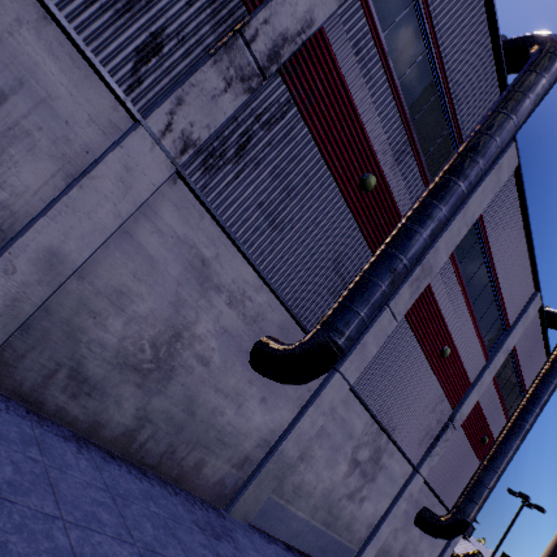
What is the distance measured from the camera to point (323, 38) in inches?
369

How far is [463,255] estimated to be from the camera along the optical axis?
15089 millimetres

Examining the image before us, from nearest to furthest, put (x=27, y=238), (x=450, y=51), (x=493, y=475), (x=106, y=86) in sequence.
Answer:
(x=27, y=238) < (x=106, y=86) < (x=450, y=51) < (x=493, y=475)

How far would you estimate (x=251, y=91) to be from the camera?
8.37 m

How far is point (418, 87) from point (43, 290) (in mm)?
10390

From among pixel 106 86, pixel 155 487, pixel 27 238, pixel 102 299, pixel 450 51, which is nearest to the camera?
pixel 27 238

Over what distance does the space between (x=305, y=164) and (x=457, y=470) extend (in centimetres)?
1708

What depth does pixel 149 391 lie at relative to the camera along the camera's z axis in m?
8.54

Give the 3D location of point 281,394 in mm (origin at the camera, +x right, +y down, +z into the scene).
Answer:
(95, 3166, 10919)

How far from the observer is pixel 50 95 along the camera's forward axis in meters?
6.59

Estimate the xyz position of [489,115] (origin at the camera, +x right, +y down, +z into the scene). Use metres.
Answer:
(5.50, -4.16, 11.34)

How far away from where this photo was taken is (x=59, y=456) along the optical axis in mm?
6274

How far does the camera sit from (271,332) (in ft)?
33.6

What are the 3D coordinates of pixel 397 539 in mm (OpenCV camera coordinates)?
(5236, 11465, 17148)

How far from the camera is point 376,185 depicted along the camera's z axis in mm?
11352

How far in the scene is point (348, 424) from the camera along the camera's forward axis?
42.8 feet

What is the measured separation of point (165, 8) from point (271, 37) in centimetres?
200

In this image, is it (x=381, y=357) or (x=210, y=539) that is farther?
(x=381, y=357)

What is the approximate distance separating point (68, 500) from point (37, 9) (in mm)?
6831

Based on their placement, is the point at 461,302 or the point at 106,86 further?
the point at 461,302

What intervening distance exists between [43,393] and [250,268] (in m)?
4.77

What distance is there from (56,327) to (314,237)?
602 centimetres

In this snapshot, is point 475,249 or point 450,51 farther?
point 475,249
